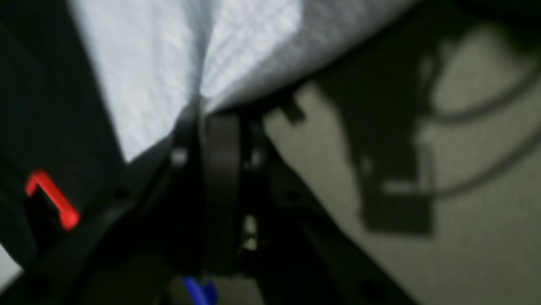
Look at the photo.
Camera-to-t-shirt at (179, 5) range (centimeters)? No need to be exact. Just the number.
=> 17
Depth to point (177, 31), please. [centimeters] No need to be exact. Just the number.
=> 17
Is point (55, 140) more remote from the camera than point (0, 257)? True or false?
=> false
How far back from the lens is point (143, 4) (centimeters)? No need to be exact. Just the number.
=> 18
